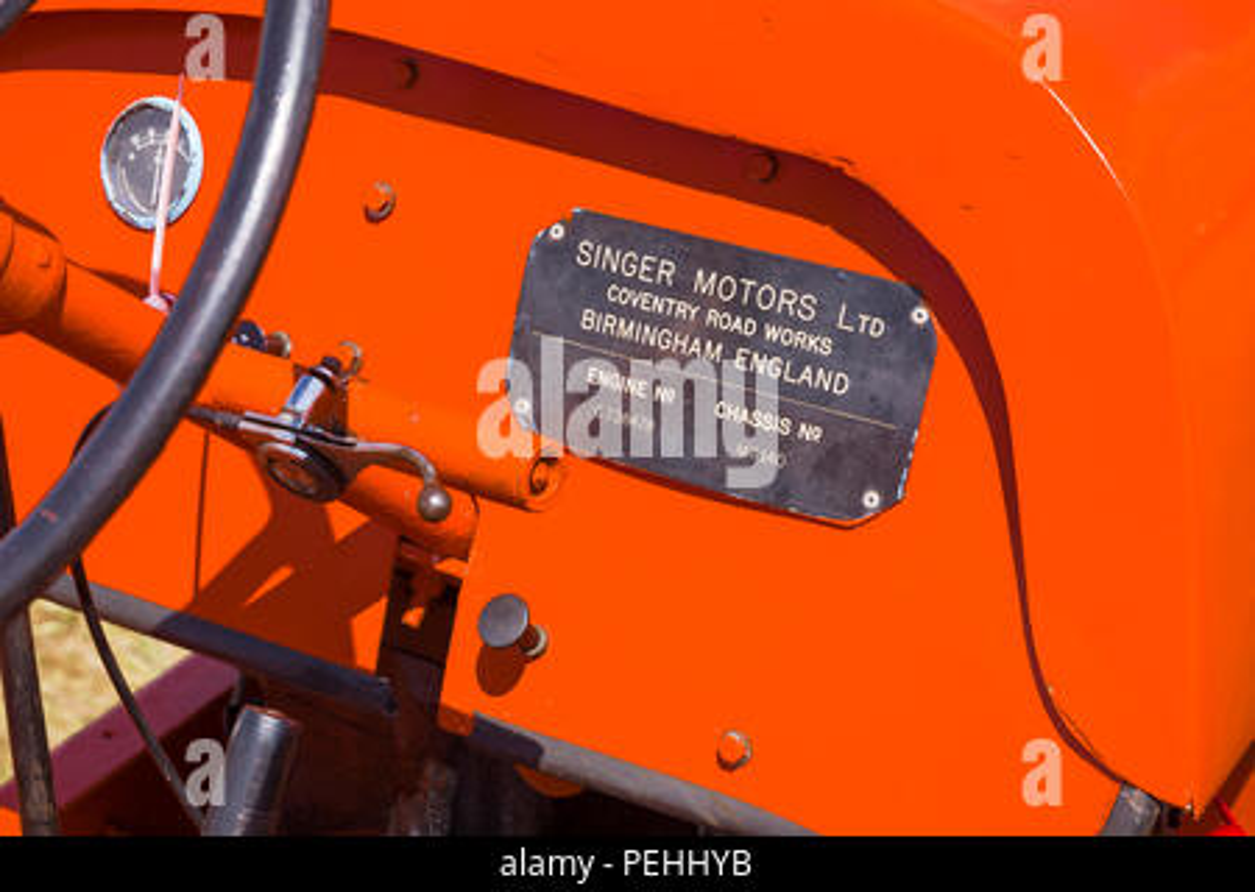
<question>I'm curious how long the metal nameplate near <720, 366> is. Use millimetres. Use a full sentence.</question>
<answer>In real life, the metal nameplate near <720, 366> is about 123 mm long.</answer>
